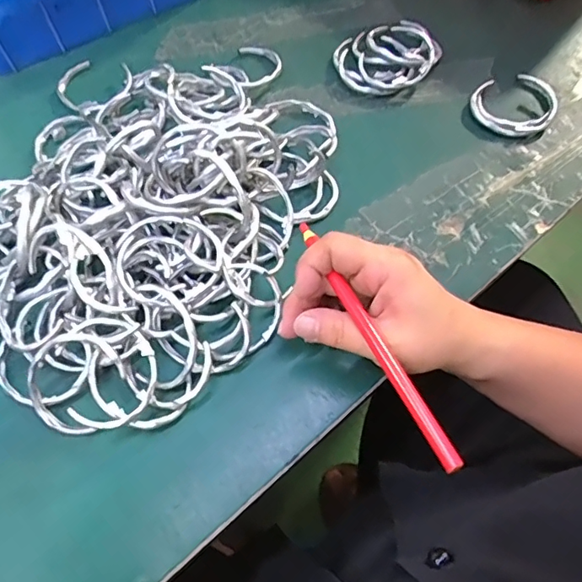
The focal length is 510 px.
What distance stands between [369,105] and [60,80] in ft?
0.893

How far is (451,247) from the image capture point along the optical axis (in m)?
0.376

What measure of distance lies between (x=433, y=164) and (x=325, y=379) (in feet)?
0.653

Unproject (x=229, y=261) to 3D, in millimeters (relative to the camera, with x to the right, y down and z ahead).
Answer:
(-41, -19, 340)

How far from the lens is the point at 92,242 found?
31.5 centimetres

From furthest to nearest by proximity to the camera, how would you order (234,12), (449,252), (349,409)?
1. (234,12)
2. (449,252)
3. (349,409)

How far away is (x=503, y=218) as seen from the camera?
1.266 feet

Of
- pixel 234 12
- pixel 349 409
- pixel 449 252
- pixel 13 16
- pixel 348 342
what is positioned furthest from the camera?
pixel 234 12

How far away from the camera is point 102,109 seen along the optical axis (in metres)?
0.420

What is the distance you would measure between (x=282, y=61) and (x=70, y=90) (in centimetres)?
18.9

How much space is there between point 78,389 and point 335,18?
0.394 m

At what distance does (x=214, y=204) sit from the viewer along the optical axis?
358 millimetres

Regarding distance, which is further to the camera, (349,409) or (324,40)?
(324,40)

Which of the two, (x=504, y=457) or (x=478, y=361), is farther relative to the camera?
(x=504, y=457)

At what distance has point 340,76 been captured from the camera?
1.449ft

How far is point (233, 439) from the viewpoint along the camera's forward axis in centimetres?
32.1

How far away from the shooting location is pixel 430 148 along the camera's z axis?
414 millimetres

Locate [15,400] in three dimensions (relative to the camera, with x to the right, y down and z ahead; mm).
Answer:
(-177, 70, 327)

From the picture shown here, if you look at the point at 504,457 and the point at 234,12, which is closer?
the point at 504,457

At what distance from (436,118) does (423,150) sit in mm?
30

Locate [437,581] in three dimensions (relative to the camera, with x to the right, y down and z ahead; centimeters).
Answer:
(6.1, 12.2, 21.3)

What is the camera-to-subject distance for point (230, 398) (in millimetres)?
332

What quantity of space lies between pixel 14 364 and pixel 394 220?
287 millimetres
